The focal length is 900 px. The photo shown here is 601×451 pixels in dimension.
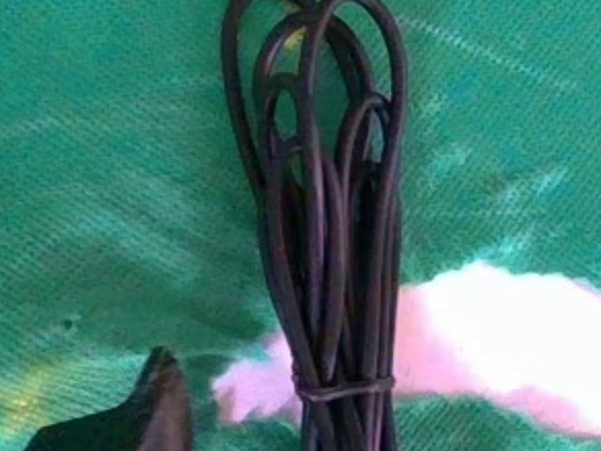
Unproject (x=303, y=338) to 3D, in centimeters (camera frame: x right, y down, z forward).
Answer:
(0.1, 1.9, 15.2)

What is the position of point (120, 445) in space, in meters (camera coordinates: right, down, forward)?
(-0.024, 0.030, 0.122)

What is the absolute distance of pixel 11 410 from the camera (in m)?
0.161

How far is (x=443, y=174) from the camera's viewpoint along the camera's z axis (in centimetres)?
16.6

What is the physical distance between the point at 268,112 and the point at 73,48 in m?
0.036

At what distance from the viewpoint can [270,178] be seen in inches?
6.24

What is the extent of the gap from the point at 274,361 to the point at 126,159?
0.045 m

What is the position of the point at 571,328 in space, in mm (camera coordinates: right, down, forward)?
(51, 19, 166)

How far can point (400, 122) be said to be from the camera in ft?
0.525

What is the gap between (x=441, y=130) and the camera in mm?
166

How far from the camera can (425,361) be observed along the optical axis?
16.4cm

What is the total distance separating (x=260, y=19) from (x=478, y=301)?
0.212ft

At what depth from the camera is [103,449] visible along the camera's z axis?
0.122 metres

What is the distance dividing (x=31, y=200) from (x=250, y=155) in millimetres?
39

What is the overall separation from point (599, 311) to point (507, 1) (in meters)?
0.061

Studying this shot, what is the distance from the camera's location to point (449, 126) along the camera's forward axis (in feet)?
0.547

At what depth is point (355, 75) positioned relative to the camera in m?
0.162
